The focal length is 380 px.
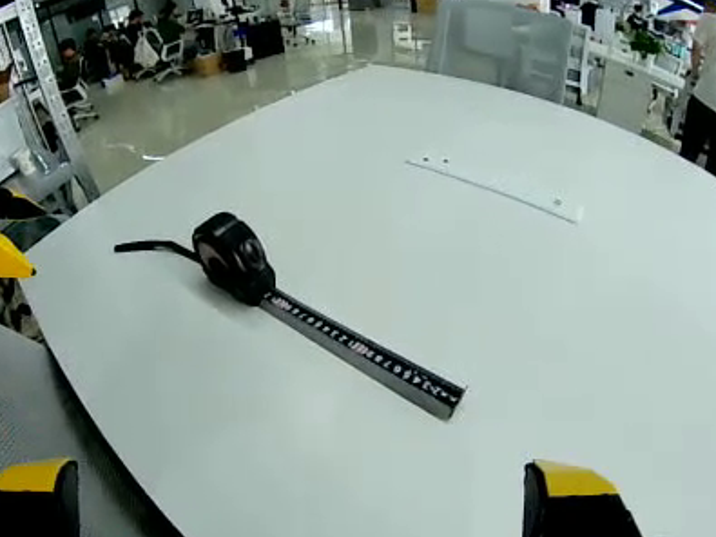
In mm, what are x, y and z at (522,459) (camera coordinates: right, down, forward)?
(143, 152, 270)

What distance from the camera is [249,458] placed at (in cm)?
27.4

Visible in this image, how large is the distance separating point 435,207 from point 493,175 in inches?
6.08

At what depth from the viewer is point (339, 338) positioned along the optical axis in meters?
0.350

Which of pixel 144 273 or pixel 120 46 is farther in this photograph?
pixel 120 46

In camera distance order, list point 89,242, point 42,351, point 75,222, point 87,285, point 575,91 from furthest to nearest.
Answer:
point 575,91
point 75,222
point 89,242
point 87,285
point 42,351

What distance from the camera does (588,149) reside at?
2.296 ft

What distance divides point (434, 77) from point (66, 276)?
1.061 meters

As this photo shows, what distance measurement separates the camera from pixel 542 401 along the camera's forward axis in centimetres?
30.8

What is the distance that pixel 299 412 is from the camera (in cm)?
30.7

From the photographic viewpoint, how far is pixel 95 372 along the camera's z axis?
0.326 m

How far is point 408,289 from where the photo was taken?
41.2 cm

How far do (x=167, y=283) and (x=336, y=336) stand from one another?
224 millimetres

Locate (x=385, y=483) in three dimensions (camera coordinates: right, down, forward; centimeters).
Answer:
(2.6, 16.2, 26.1)

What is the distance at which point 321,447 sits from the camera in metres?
0.283

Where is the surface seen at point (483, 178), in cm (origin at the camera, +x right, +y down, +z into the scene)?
(20.3, -14.3, 58.5)

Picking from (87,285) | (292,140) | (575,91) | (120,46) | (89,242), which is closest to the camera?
(87,285)

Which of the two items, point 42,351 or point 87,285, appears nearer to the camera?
point 42,351

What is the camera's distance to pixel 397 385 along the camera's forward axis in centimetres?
31.7

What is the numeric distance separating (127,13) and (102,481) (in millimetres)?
6967

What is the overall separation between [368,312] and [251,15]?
543.1 cm

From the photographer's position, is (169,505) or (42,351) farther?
(42,351)

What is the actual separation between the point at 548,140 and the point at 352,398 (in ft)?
2.250
